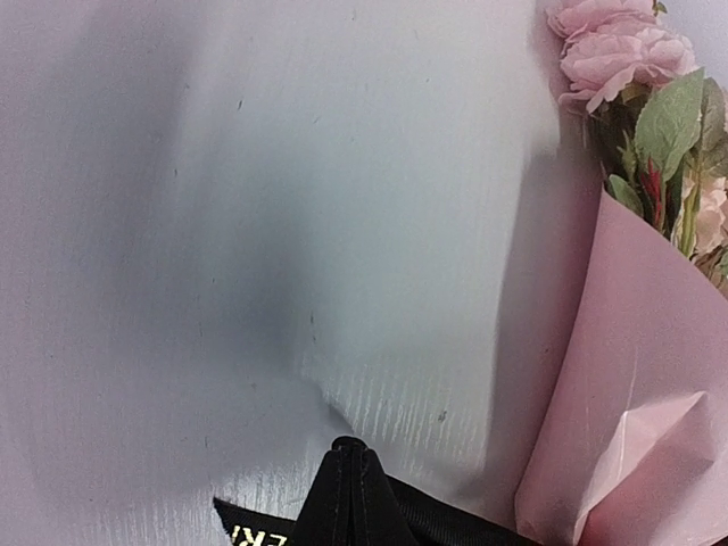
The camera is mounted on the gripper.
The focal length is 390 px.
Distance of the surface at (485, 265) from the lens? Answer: 0.136 m
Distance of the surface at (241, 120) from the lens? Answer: 0.100 m
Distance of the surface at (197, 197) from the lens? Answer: 0.096 m
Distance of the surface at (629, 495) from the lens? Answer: 0.100 m
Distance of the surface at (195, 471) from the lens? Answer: 0.095 m
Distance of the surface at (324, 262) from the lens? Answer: 0.111 m
